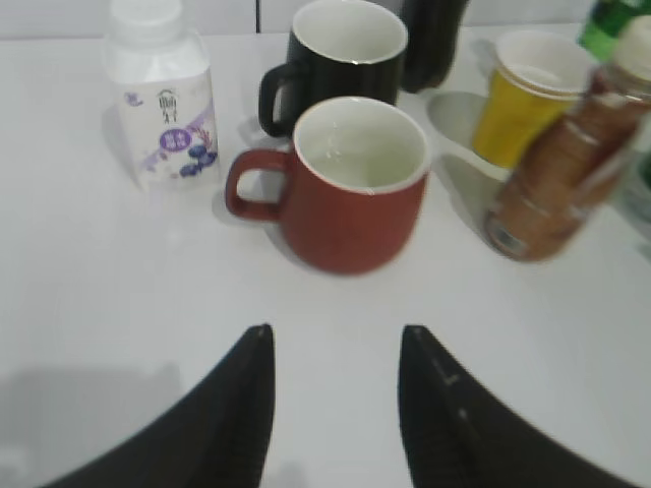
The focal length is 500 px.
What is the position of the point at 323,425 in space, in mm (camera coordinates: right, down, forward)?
(-1, 104, 263)

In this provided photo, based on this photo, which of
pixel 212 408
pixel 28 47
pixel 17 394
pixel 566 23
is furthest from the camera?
pixel 566 23

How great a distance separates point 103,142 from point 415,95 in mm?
261

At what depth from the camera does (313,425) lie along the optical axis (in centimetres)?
26.3

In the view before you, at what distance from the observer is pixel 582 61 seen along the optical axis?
14.08 inches

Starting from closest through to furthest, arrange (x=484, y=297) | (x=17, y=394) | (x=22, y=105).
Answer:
(x=17, y=394), (x=484, y=297), (x=22, y=105)

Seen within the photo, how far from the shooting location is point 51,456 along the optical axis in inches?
9.52

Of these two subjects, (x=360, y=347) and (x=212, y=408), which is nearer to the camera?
(x=212, y=408)

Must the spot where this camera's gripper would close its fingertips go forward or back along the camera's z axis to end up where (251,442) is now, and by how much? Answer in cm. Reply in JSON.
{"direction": "back", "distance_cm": 2.9}

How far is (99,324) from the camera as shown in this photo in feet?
0.933

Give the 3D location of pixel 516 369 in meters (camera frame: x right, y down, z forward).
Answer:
(0.111, 0.083, 0.293)

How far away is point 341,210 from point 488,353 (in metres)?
0.126

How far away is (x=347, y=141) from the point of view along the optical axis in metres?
0.302

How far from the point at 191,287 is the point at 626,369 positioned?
0.868 feet

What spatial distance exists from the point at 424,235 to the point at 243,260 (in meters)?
0.126

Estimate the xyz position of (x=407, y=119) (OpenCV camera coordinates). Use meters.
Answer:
(0.048, -0.063, 0.294)

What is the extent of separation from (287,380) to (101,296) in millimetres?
121

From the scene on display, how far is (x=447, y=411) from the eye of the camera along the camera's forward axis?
0.081 m

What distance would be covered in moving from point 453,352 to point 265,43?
330mm

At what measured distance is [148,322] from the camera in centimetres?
28.8

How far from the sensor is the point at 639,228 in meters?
0.374

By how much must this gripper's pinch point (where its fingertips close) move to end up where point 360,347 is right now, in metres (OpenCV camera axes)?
(0.018, 0.035, 0.172)

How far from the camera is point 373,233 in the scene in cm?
27.7

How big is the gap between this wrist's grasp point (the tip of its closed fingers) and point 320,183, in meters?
0.150

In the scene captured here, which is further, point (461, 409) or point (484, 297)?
point (484, 297)

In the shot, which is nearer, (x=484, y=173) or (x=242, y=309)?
(x=242, y=309)

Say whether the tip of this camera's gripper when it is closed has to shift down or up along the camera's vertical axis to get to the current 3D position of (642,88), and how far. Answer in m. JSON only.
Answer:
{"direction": "up", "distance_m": 0.101}
